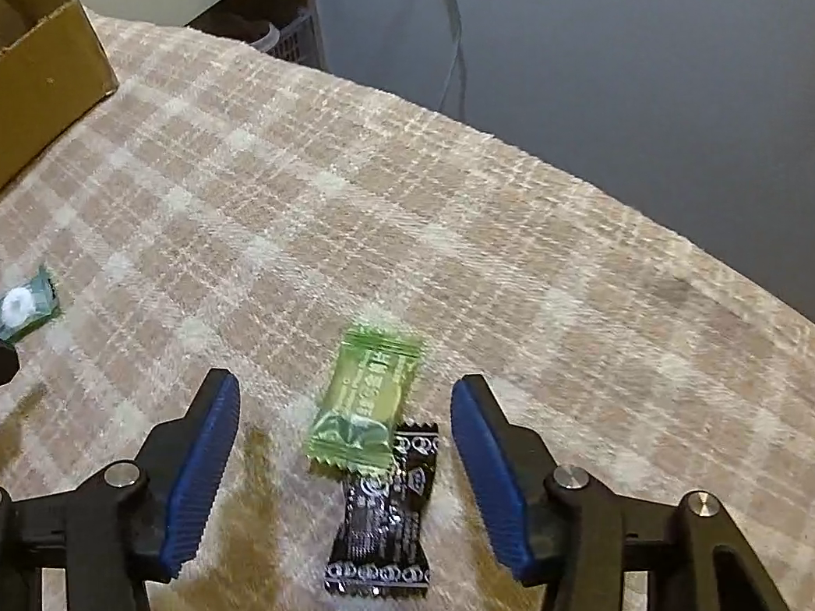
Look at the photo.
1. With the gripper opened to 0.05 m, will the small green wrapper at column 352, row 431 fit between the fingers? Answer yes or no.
yes
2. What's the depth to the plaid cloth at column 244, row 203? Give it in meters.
Around 0.186 m.
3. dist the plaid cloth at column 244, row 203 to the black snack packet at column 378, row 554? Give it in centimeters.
Around 13.5 cm, point to point.
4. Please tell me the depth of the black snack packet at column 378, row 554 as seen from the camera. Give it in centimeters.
I'd say 11.2 cm.
